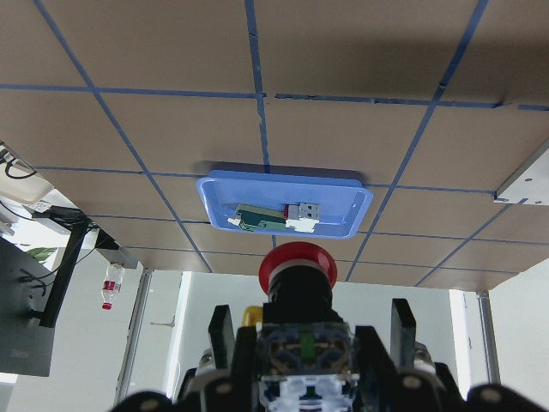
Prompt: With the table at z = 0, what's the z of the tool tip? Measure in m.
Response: 0.354 metres

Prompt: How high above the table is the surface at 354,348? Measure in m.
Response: 0.354 metres

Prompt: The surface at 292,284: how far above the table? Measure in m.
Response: 0.324 metres

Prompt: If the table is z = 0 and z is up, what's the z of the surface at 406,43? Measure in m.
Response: 0.000 metres

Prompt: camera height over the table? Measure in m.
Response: 0.370 metres

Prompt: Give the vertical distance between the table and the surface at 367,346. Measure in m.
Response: 0.354 metres

